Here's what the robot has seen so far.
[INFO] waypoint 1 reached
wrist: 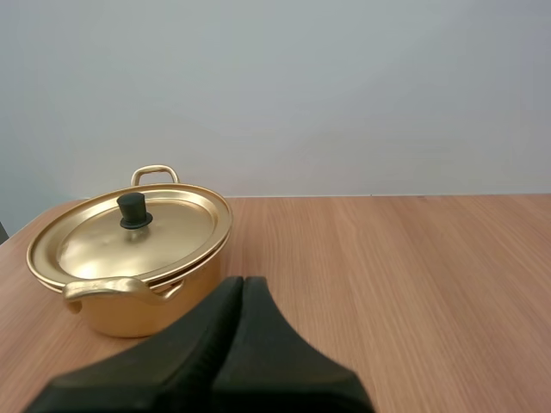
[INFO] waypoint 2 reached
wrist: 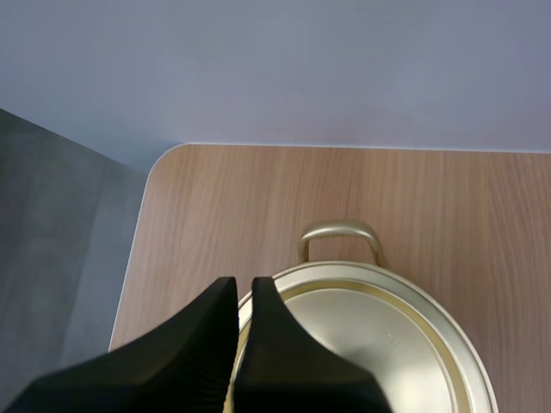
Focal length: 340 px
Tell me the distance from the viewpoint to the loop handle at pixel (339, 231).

20.5 cm, roughly.

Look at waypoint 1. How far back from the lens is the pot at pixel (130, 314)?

Somewhere near 25.8 cm.

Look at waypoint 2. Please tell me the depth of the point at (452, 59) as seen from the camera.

Approximately 17.7 cm.

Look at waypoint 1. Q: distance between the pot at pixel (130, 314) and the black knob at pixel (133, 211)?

About 8.4 cm apart.

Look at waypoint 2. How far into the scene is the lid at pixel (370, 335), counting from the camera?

20.6 cm.

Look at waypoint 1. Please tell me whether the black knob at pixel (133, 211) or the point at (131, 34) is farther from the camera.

That would be the point at (131, 34).

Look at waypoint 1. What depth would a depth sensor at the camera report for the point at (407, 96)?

Maybe 43.0 cm.

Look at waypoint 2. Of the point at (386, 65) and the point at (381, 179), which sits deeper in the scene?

The point at (381, 179) is deeper.

